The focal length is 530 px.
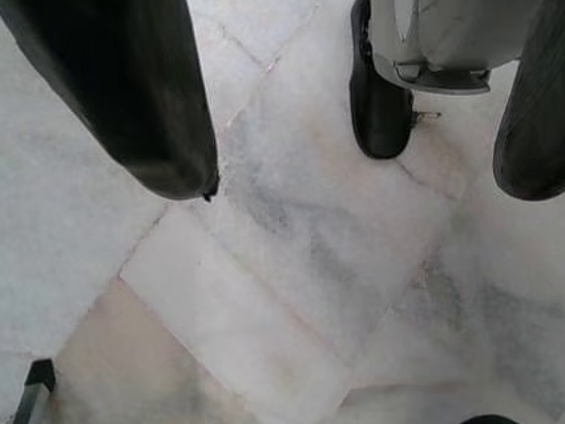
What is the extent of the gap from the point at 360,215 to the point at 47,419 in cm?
44.2

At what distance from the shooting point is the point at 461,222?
62.1 centimetres

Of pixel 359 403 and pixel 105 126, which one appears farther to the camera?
pixel 359 403

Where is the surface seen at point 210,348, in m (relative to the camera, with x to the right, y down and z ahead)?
(-0.085, 0.163, 0.635)

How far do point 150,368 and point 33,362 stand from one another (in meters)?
0.135

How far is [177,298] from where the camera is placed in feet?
2.088

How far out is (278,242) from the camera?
63.1cm

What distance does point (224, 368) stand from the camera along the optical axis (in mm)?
634

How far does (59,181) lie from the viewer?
2.104 ft

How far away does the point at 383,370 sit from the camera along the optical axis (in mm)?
625

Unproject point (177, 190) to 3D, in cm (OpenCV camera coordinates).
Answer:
(-1.8, -0.4, 9.6)

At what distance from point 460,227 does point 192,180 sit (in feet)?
1.887

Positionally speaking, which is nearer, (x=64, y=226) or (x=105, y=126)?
(x=105, y=126)

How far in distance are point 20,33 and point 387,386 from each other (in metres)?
0.621

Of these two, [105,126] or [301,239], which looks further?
[301,239]

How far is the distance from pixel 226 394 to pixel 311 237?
0.214m

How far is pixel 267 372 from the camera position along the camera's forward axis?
2.073ft

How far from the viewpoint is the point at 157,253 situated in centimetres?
63.7

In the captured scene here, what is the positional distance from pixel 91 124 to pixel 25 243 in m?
0.629

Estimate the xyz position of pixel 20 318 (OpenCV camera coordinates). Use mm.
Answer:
(-304, 125, 642)

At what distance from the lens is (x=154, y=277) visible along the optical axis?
63.7 cm
